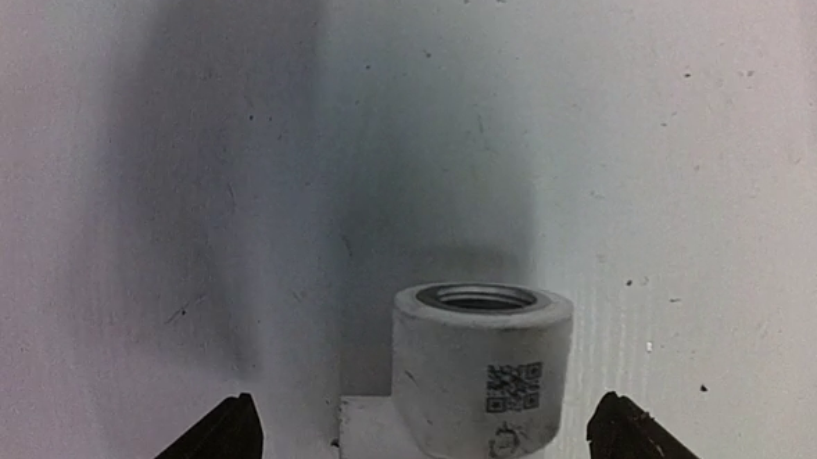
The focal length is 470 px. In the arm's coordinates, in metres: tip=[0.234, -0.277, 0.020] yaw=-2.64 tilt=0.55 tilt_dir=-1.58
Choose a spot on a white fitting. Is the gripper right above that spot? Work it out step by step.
White fitting: pixel (482, 348)
Where the gripper would land: (433, 423)
Gap right in the picture ≈ 0.004 m
Gap up in the picture ≈ 0.023 m
Picture right, in the arm's axes = (cos(yaw), sin(yaw)) = (cos(-2.64), sin(-2.64)) = (-0.877, -0.481)
Picture up, in the arm's axes = (-sin(yaw), cos(yaw)) = (0.481, -0.877)
Move = gap right × picture right + gap up × picture up = 0.004 × (-0.877, -0.481) + 0.023 × (0.481, -0.877) = (0.008, -0.022) m
New position = tip + move = (0.234, -0.277) + (0.008, -0.022) = (0.242, -0.299) m
Distance to move = √(0.008² + (-0.022)²) = 0.023 m
Lined up (within 0.02 m)? 0.023 ≥ 0.02, so no
